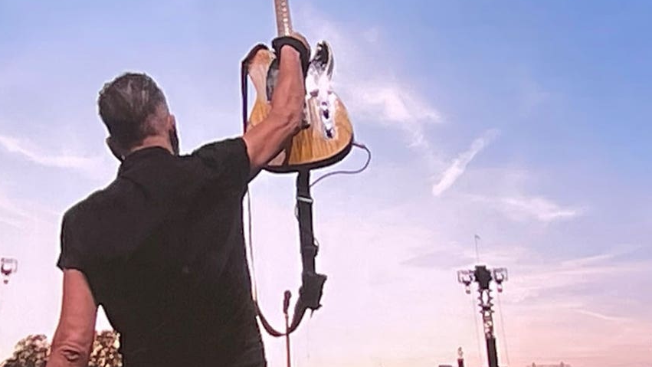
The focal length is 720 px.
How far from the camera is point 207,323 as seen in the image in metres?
1.40

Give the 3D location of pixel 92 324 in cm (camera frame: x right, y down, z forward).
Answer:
(-47, 28, 141)

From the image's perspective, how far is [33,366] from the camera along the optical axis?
114 ft

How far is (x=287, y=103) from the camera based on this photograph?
163 centimetres

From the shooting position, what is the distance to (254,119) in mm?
2228

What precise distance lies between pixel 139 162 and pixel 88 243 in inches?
7.7

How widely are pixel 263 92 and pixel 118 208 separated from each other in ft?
2.90

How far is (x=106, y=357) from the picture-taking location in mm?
6875

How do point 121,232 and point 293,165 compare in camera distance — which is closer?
point 121,232

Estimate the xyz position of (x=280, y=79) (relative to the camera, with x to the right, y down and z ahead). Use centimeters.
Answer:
(-11, -24, 169)

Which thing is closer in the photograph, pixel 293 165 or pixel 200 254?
pixel 200 254

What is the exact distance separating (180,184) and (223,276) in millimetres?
203

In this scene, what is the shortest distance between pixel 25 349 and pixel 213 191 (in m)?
42.9

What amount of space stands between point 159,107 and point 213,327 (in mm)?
502

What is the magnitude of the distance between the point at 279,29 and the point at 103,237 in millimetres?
968

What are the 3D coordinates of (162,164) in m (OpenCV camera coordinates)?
(-0.34, -0.04, 1.46)

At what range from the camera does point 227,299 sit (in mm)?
1426

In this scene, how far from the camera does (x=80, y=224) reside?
1.45 metres

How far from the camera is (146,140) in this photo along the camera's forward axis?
1548mm

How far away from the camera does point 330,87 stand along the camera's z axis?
88.4 inches
